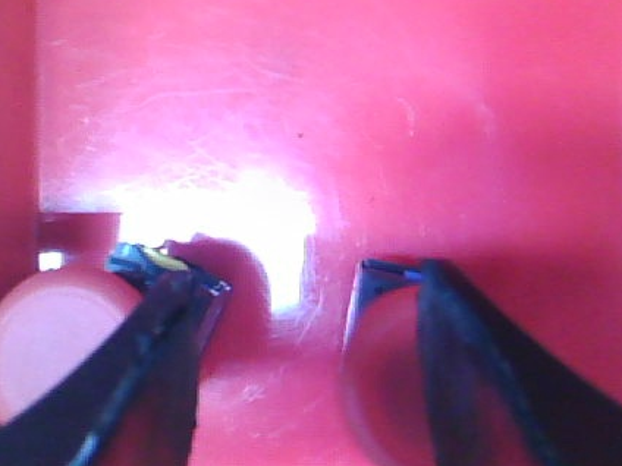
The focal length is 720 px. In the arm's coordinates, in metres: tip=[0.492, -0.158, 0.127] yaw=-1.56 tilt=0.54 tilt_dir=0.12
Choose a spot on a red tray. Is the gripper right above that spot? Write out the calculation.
Red tray: at (322, 32)
Spot straight below the gripper: (339, 294)
Offset right in the picture ≈ -0.002 m
Offset up in the picture ≈ 0.080 m
Picture right, in the arm's axes = (cos(yaw), sin(yaw)) = (cos(-1.56), sin(-1.56)) = (0.011, -1.000)
Picture up, in the arm's axes = (-sin(yaw), cos(yaw)) = (1.000, 0.011)
Move = offset right × picture right + offset up × picture up = -0.002 × (0.011, -1.000) + 0.080 × (1.000, 0.011) = (0.080, 0.003) m
Target = tip + move = (0.492, -0.158) + (0.080, 0.003) = (0.572, -0.155) m
Distance to move = √(0.080² + 0.003²) = 0.080 m
Lined up (within 0.02 m)? 0.080 ≥ 0.02, so no
